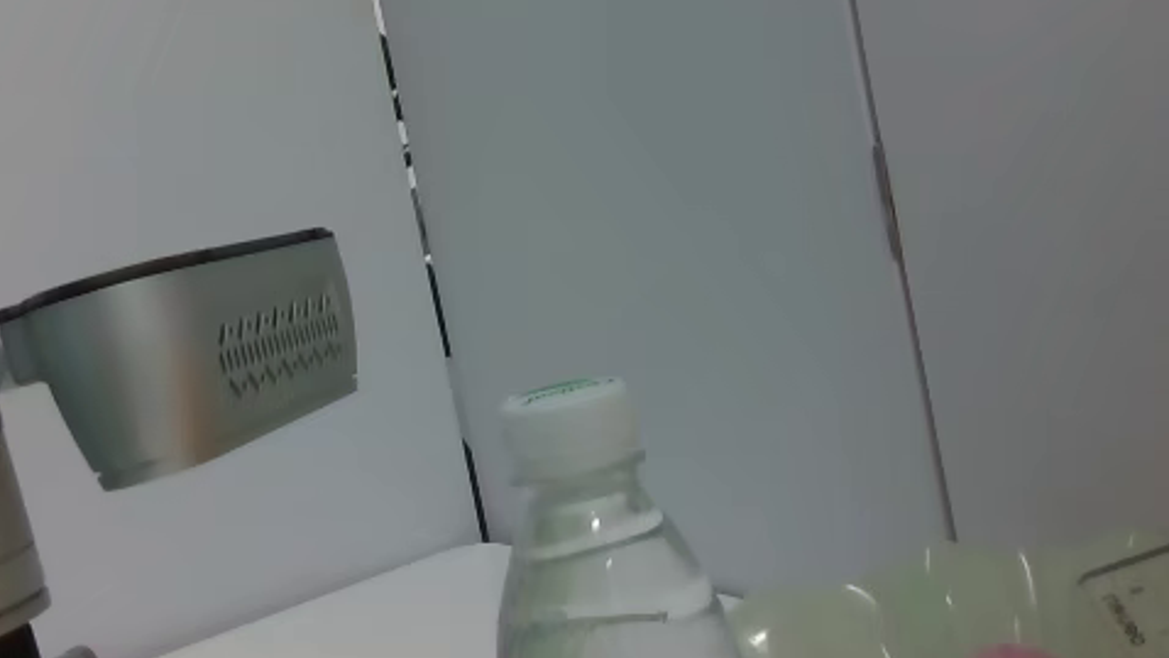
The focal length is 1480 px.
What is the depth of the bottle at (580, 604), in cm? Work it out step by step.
Physical size ≈ 5.1 cm
Edges: (500, 618), (709, 583)
Apparent size = √((709 − 500)² + (618 − 583)²) = 212 px
Distance from the camera = focal length × physical size / apparent size = 1480 × 5.1 / 212 = 35.6 cm
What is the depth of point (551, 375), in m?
0.84
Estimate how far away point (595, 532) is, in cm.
34.4
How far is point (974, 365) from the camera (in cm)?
57.7
